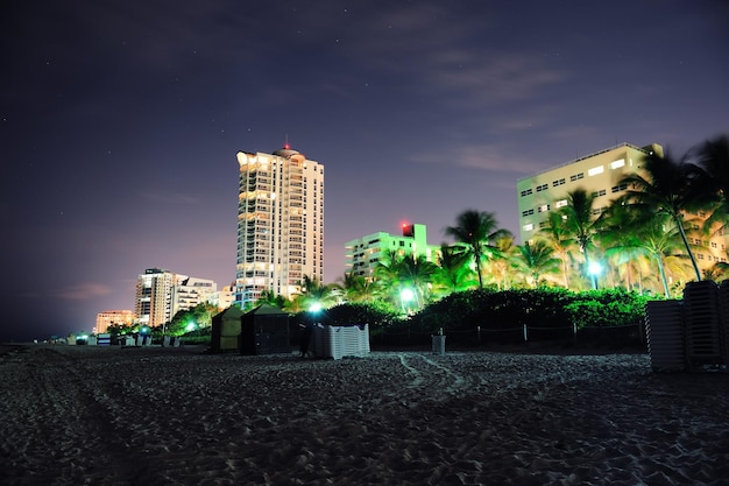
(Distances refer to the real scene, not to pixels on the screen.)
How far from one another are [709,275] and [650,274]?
206 inches

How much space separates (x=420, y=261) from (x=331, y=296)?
2917 centimetres

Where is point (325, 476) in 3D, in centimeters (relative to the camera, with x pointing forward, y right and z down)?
(373, -31, 185)

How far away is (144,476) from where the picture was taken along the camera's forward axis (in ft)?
12.8

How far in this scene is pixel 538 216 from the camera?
74.0 m

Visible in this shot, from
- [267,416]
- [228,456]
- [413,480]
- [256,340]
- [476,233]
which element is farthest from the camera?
[476,233]

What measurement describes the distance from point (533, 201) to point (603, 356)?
210ft

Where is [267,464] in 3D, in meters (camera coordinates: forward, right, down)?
(4.09, -0.85, 1.93)

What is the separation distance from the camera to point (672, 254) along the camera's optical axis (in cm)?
4403

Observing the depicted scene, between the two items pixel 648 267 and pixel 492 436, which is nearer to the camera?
pixel 492 436

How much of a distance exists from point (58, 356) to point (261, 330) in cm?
1311

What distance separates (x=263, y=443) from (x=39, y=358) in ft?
86.1

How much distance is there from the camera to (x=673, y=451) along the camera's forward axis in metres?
4.04

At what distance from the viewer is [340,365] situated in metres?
14.1

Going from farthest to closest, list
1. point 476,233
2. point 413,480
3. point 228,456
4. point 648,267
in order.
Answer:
1. point 648,267
2. point 476,233
3. point 228,456
4. point 413,480

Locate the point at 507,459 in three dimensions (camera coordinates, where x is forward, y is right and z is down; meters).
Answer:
(3.98, 1.21, 1.83)

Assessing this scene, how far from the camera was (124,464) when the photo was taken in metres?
4.27

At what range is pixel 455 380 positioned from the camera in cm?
934

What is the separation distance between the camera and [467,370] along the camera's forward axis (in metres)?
11.4

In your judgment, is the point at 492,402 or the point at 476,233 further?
the point at 476,233

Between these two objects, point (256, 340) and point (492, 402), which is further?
point (256, 340)

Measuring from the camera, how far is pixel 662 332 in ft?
31.1

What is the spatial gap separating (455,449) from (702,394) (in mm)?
4654
